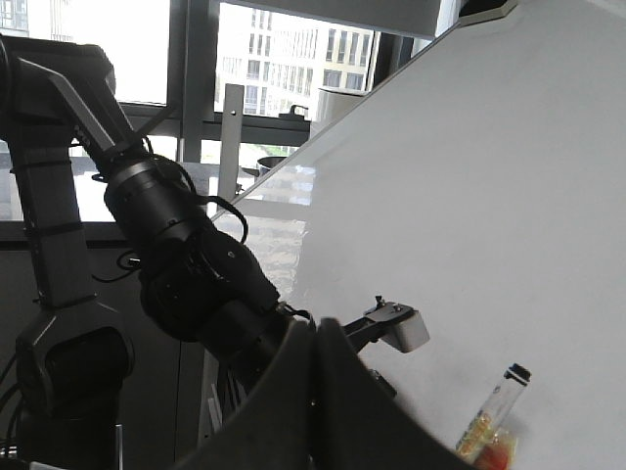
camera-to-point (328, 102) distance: 130.4 centimeters
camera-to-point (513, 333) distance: 40.5 centimeters
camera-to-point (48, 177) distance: 43.1 centimeters
